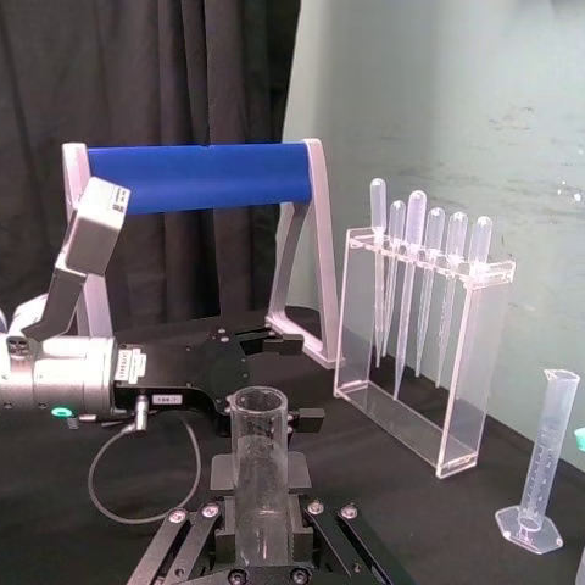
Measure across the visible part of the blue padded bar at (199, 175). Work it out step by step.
True size ~ 6.9 cm
Opposite edges: (198, 146), (201, 209)
Size in pixels = sqrt((201 - 198)**2 + (209 - 146)**2) = 63 px
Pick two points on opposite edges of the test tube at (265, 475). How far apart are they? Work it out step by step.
True size ~ 1.6 cm
Opposite edges: (235, 476), (287, 475)
Size in pixels = sqrt((287 - 235)**2 + (476 - 475)**2) = 52 px
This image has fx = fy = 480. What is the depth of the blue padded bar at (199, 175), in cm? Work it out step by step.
Depth = focal length * true size / size in pixels = 480 * 6.9 / 63 = 52.6 cm
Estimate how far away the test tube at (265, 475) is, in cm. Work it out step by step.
Depth = focal length * true size / size in pixels = 480 * 1.6 / 52 = 14.8 cm
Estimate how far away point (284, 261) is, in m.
0.689
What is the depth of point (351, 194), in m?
1.149
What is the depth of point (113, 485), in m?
0.418
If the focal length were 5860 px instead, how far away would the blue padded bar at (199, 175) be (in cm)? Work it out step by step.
Depth = focal length * true size / size in pixels = 5860 * 6.9 / 63 = 641.8 cm
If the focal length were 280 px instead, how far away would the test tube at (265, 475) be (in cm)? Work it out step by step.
Depth = focal length * true size / size in pixels = 280 * 1.6 / 52 = 8.6 cm
